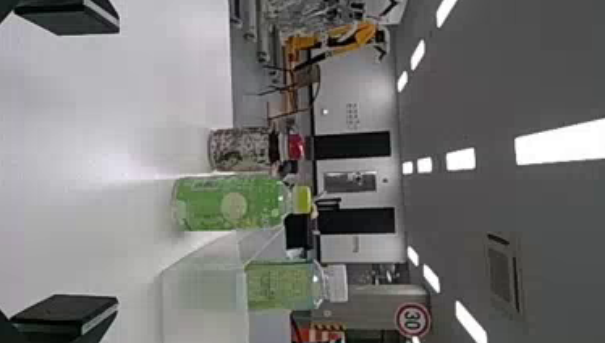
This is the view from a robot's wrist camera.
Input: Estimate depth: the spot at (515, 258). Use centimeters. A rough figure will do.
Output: The spot at (515, 258) sits about 366 cm away.
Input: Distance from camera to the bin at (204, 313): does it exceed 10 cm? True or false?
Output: True
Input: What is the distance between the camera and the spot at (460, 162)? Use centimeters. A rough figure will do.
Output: It's 499 cm away.
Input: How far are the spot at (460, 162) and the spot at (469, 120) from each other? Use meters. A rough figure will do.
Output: About 0.63 m.
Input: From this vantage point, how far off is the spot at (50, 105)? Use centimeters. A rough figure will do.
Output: That's 22 cm.
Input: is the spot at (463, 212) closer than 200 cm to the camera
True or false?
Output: False
